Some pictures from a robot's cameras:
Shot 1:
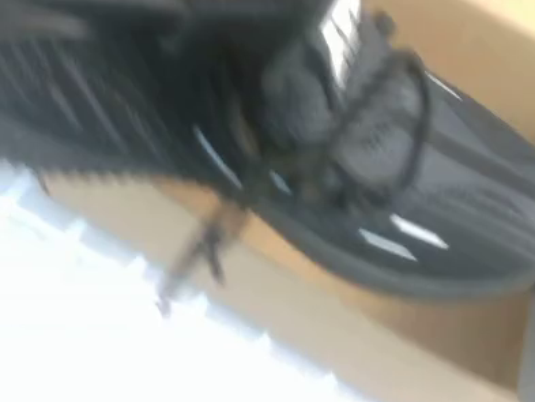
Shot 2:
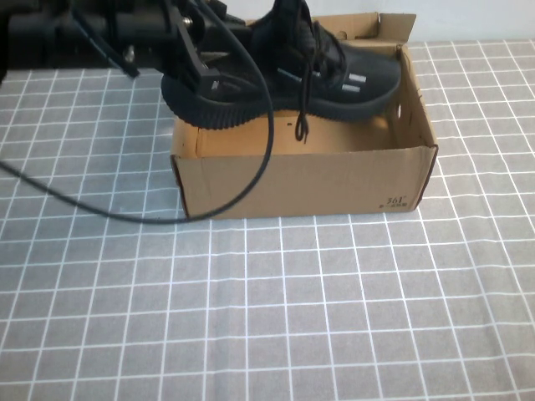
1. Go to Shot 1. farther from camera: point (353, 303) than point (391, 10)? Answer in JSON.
{"estimate": false}
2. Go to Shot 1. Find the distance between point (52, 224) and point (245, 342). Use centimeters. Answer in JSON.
{"estimate_cm": 14.6}
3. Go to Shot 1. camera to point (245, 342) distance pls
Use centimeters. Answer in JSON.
{"estimate_cm": 51.3}
